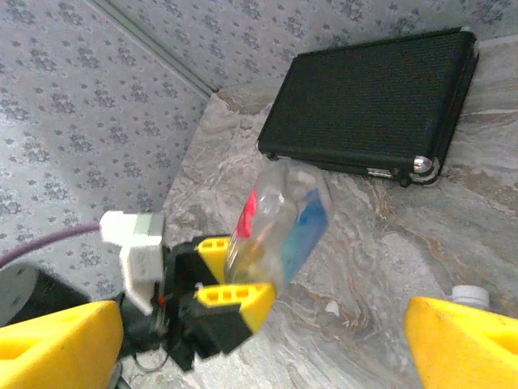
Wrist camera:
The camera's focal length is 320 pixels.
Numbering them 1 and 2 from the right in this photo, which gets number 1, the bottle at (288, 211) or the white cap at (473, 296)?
the white cap
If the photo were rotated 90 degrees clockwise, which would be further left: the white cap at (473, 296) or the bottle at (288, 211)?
the white cap
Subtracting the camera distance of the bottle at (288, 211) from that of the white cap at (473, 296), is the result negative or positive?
positive
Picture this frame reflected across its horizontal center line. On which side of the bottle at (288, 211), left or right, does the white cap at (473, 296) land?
right
